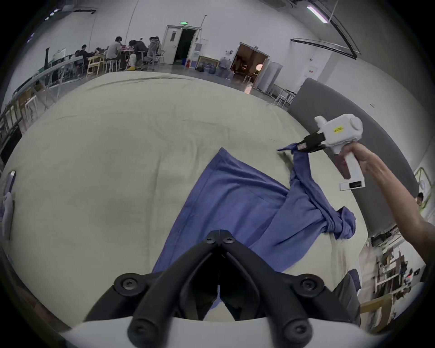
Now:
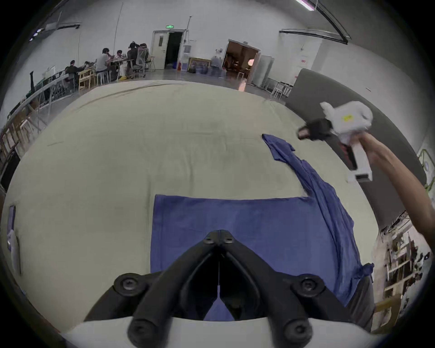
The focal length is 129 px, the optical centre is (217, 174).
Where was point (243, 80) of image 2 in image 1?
[249, 83]
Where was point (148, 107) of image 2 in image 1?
[159, 97]
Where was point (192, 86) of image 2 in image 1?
[200, 83]
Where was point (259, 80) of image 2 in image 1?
[264, 86]
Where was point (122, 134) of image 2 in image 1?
[135, 116]
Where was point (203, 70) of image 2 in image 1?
[211, 70]
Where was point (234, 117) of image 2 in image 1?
[238, 116]
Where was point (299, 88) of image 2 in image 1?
[302, 96]
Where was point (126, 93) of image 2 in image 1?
[138, 82]
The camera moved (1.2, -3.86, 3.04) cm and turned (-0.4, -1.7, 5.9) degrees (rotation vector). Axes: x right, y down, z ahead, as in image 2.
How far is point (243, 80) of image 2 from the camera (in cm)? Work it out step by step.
Match in image 1: (249, 83)
Lens distortion: too large to triangulate
Depth: about 586.8 cm
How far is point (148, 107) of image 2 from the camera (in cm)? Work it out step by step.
Match in image 1: (159, 97)
Lens distortion: too large to triangulate
Depth: about 43.1 cm
